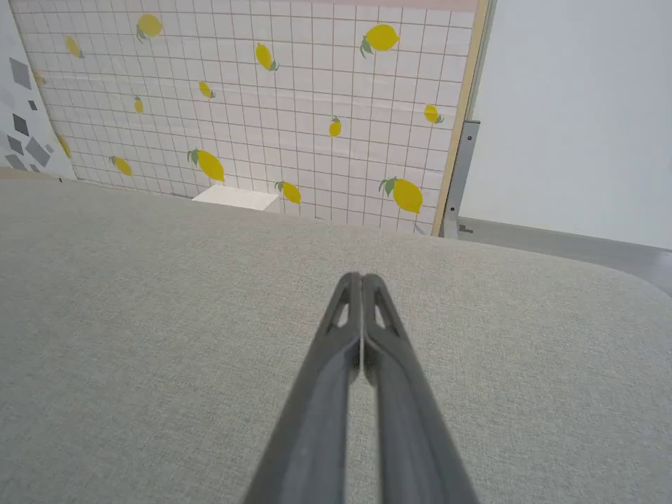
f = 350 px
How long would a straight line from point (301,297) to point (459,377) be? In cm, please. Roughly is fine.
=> about 15 centimetres
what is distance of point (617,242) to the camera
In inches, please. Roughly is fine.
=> about 38 inches
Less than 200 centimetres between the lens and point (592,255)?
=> yes
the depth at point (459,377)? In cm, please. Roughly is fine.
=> about 25 centimetres
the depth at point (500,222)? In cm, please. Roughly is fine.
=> about 105 centimetres
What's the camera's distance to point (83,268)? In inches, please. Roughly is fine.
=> about 14 inches
